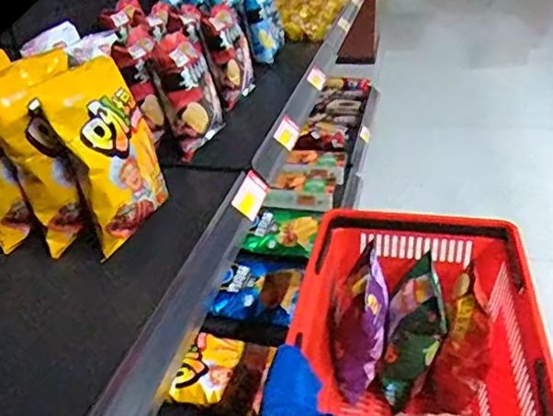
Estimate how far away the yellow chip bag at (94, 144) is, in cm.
63.7
